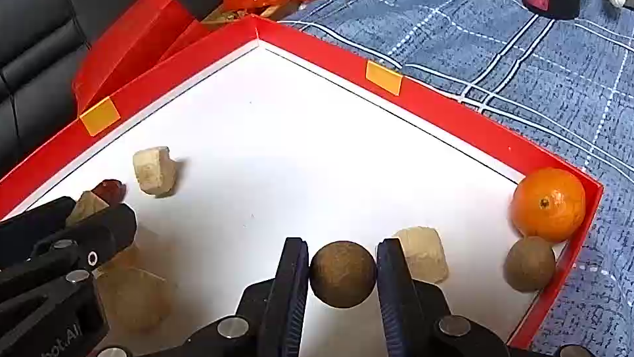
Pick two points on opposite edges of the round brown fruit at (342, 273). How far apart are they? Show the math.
Physical size: about 2.0 cm
Edges: (342, 240), (342, 308)
Size in the image = 308 - 240 = 68 px
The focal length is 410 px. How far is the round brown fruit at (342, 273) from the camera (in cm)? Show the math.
Distance from the camera = focal length * physical size / size in the image = 410 * 2.0 / 68 = 12.1 cm
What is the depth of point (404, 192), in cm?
19.7
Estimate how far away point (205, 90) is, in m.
0.27
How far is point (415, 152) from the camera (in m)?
0.21
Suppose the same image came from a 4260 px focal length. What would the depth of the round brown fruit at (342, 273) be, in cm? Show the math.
Distance from the camera = focal length * physical size / size in the image = 4260 * 2.0 / 68 = 125.3 cm
